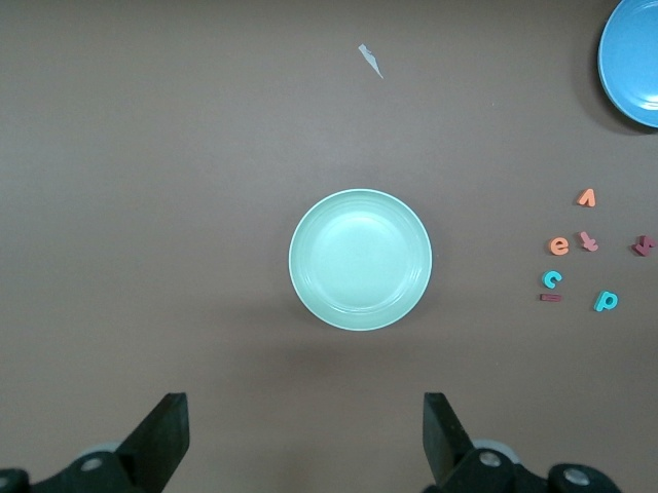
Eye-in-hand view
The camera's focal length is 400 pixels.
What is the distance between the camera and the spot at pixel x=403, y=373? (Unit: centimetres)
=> approx. 59.2 centimetres
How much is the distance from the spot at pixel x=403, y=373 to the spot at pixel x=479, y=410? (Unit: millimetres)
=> approx. 130 millimetres
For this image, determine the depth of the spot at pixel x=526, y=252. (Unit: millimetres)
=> approx. 574 millimetres
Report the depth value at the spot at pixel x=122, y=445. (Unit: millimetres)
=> approx. 114 millimetres
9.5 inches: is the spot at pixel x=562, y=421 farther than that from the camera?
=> yes
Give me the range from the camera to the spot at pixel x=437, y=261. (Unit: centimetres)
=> approx. 57.6 centimetres
